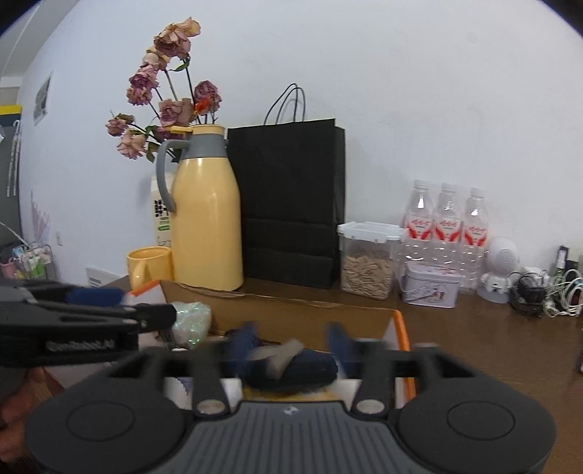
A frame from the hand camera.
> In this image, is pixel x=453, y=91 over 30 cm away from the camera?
Yes.
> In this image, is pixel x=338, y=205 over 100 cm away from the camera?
No.
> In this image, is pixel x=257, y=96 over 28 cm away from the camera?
Yes.
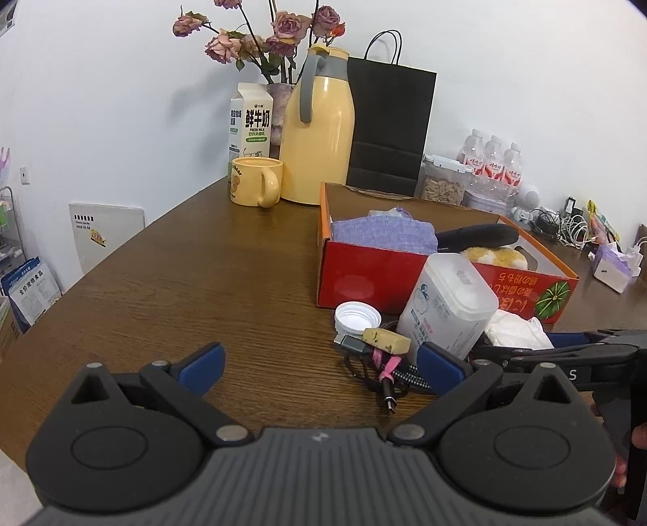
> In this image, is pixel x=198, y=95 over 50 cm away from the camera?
Yes.
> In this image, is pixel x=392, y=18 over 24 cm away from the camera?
Yes.
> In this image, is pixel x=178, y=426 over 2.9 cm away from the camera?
Yes.
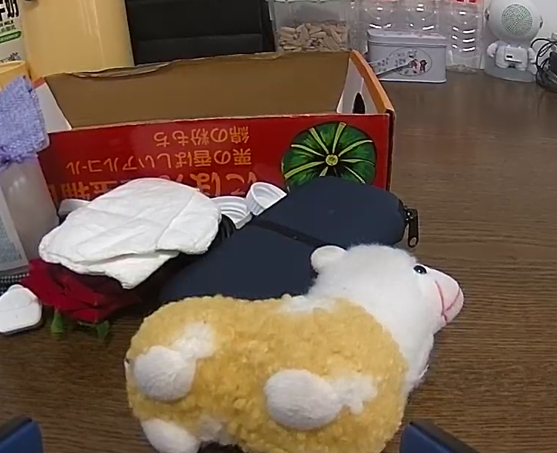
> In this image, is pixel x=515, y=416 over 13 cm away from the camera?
Yes.
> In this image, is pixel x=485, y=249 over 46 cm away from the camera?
No.
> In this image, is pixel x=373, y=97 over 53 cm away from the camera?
No.
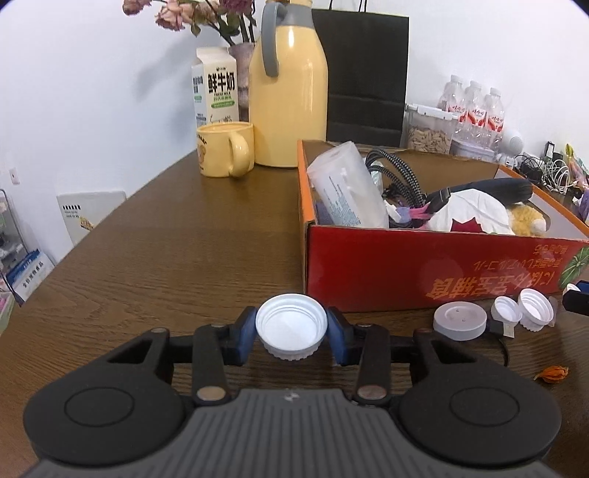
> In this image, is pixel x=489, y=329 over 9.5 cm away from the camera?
Yes.
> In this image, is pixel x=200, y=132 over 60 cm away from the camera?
No.
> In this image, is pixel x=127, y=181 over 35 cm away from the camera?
Yes.
